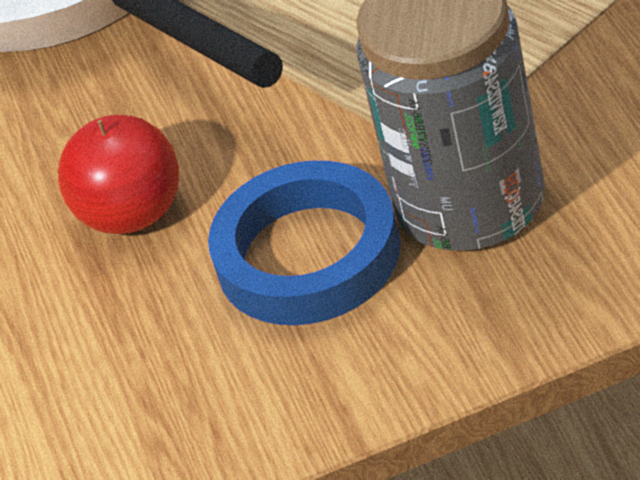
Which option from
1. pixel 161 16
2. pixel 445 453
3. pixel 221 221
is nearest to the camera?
pixel 445 453

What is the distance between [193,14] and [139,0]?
55mm

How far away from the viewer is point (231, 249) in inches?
49.70

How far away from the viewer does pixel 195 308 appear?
4.165 ft

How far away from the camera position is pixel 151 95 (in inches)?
55.39

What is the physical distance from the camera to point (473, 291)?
48.69 inches

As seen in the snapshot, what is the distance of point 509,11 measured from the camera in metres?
1.20

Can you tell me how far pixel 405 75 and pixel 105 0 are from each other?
324mm

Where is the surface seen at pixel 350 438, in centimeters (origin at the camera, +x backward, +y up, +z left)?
(-118.1, -10.5, -1.6)

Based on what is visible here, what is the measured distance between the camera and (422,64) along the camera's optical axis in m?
1.16

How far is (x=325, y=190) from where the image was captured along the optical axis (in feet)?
4.25

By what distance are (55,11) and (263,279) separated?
0.27 m

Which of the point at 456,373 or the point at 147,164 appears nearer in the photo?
the point at 456,373

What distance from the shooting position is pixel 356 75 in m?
1.38

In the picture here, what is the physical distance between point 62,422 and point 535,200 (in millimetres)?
292

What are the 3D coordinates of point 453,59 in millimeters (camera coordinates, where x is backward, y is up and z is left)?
(-1157, 94, -69)

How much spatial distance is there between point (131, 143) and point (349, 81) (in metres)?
0.16

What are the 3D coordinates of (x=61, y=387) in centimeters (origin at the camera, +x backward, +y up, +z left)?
(-124.7, -8.3, 14.5)

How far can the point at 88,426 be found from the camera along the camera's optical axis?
1223mm

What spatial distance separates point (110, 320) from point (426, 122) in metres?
0.23

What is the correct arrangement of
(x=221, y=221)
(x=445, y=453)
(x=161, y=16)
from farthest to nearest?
1. (x=161, y=16)
2. (x=221, y=221)
3. (x=445, y=453)

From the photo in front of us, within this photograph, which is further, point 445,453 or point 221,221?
point 221,221
